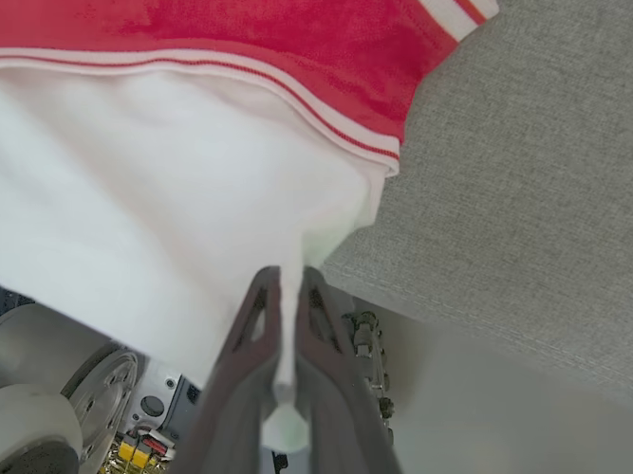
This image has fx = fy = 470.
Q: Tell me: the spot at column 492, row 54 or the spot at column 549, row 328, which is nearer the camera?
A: the spot at column 492, row 54
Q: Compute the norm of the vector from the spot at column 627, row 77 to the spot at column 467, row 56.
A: 51mm
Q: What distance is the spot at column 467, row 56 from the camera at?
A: 159mm
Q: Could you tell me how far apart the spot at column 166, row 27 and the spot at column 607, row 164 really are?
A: 158mm
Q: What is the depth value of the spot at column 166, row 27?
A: 151mm
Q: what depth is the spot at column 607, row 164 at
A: 162mm
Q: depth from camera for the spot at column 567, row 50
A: 153mm
